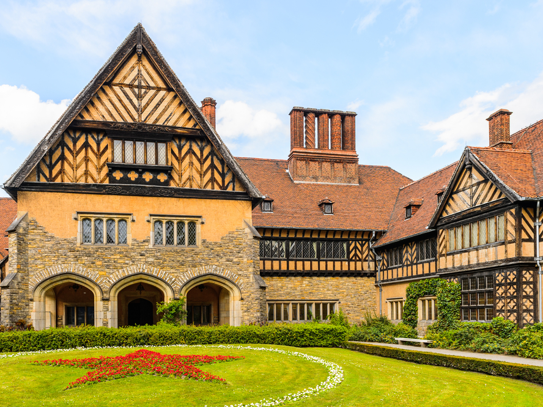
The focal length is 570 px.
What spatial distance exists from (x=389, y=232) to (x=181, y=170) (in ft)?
40.9

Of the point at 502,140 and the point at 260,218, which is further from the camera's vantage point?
the point at 260,218

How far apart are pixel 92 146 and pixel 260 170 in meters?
12.7

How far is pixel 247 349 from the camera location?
64.5ft

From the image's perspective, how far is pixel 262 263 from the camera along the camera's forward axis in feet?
100

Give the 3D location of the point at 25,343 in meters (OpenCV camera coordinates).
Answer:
(-8.42, 4.81, 19.73)

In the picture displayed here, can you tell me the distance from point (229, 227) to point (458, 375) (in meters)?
12.9

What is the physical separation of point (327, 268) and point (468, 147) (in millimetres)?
11718

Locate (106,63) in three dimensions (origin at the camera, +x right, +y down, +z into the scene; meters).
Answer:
(-6.89, -5.84, 24.00)

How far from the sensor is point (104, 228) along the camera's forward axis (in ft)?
78.4

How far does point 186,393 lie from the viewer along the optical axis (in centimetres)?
1225

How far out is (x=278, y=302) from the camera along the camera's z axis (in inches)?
1209

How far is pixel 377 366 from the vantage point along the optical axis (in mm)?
16468

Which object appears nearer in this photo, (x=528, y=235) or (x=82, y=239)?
(x=528, y=235)

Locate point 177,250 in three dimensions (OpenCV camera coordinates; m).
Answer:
(-4.00, 2.00, 24.43)

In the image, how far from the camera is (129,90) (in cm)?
2473

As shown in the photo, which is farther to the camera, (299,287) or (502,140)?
(299,287)

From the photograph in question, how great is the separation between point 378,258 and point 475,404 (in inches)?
809

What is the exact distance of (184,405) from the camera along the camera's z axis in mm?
11295

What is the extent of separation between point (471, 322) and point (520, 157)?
665cm

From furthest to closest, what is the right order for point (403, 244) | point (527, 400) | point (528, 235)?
point (403, 244) → point (528, 235) → point (527, 400)

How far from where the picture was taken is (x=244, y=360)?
17.0m

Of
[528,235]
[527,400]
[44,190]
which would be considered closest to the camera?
[527,400]
